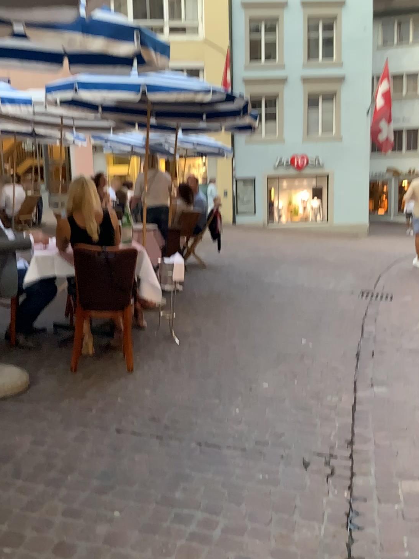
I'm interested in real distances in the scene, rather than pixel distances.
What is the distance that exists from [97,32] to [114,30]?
0.08m

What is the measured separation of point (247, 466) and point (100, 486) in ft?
2.17

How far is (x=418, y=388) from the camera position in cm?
375

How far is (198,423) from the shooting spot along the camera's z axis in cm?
325

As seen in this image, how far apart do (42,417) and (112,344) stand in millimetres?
1278

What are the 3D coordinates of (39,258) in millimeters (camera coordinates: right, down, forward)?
(-1221, -152, 4400)

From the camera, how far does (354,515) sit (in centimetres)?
246

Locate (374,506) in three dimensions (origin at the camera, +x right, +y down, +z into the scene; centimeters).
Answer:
(66, 90, 252)

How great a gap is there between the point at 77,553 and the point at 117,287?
213cm

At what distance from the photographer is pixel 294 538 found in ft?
7.57

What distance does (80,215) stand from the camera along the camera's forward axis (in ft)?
13.5

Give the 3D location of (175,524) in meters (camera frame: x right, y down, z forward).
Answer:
(-0.13, 0.91, 2.36)

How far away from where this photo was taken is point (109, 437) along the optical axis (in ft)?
9.98

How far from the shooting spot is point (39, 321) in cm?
457

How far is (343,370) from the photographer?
408cm

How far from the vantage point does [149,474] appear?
2702mm
